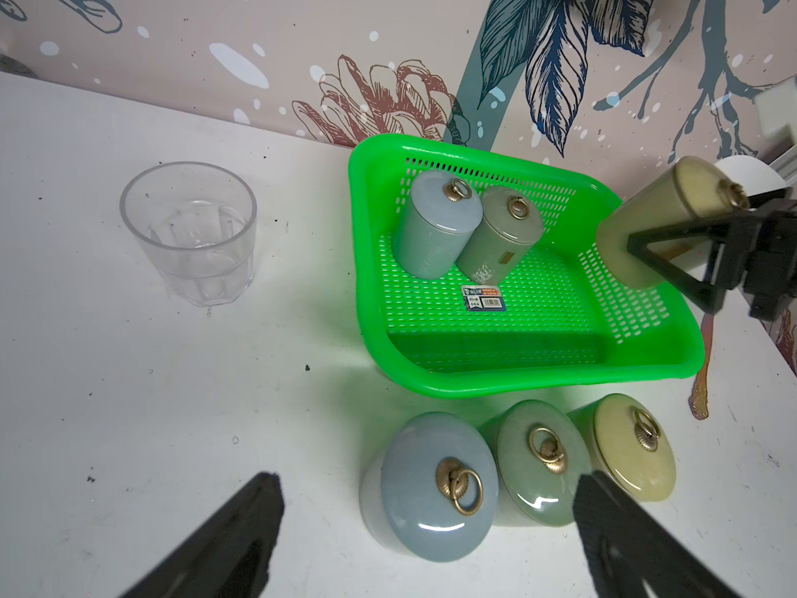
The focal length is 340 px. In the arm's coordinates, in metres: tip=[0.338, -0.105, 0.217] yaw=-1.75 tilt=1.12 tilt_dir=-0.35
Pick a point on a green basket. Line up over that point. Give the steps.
Green basket: at (528, 380)
Where the gripper would land: (336, 526)
Offset right in the picture ≈ 0.118 m
Offset up in the picture ≈ 0.087 m
Picture right, in the arm's axes = (cos(yaw), sin(yaw)) = (cos(-1.75), sin(-1.75)) = (-0.178, -0.984)
Picture up, in the arm's axes = (-sin(yaw), cos(yaw)) = (0.984, -0.178)
Move = offset right · picture right + offset up · picture up = 0.118 · (-0.178, -0.984) + 0.087 · (0.984, -0.178) = (0.065, -0.132) m
New position = tip + move = (0.338, -0.105) + (0.065, -0.132) = (0.403, -0.237) m
Distance to move = √(0.065² + (-0.132)²) = 0.147 m
Already lined up (within 0.02 m)? 0.147 ≥ 0.02, so no
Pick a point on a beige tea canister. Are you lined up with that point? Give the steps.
Beige tea canister: at (669, 208)
Where the gripper would land: (336, 526)
Offset right in the picture ≈ 0.198 m
Offset up in the picture ≈ 0.188 m
Picture right, in the arm's axes = (cos(yaw), sin(yaw)) = (cos(-1.75), sin(-1.75)) = (-0.178, -0.984)
Picture up, in the arm's axes = (-sin(yaw), cos(yaw)) = (0.984, -0.178)
Move = offset right · picture right + offset up · picture up = 0.198 · (-0.178, -0.984) + 0.188 · (0.984, -0.178) = (0.150, -0.228) m
New position = tip + move = (0.338, -0.105) + (0.150, -0.228) = (0.488, -0.333) m
Distance to move = √(0.150² + (-0.228)²) = 0.273 m
Lined up (within 0.02 m)? 0.273 ≥ 0.02, so no
